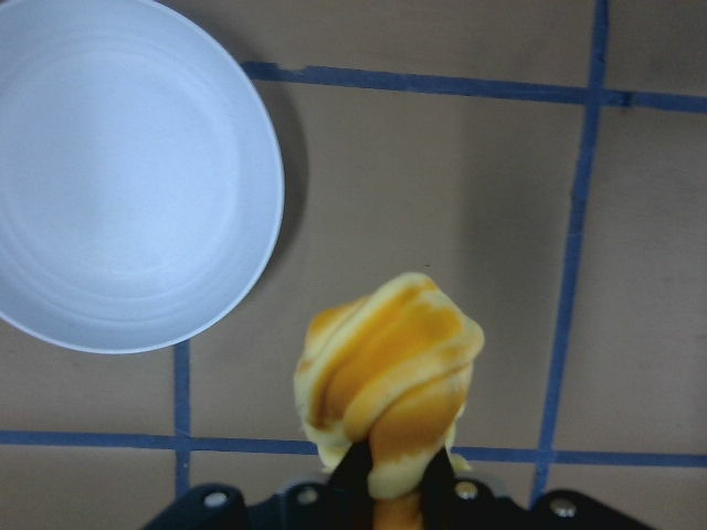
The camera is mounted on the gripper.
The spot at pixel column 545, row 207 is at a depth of 32.3 cm.
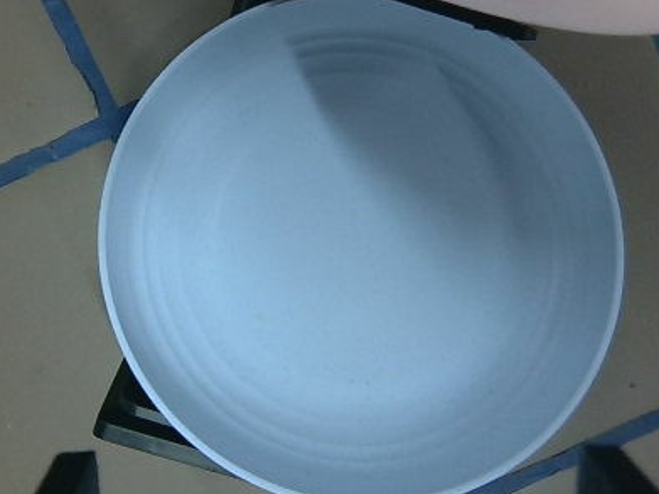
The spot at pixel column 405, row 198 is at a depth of 34.5 cm.
